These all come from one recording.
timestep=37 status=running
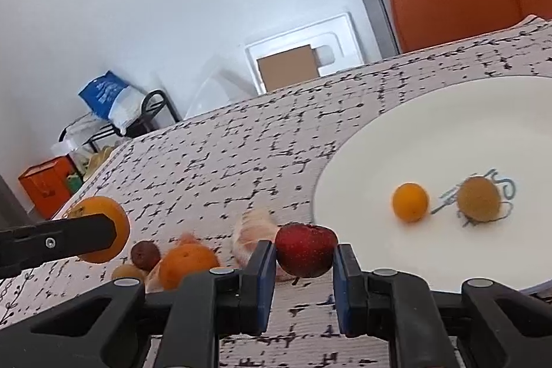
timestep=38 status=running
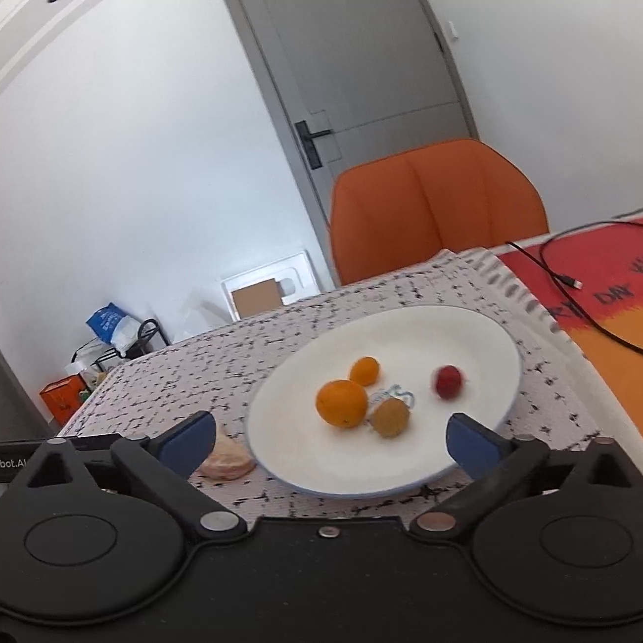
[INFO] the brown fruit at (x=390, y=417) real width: 2.8 cm.
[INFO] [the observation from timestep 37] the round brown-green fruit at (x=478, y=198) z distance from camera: 23.6 cm.
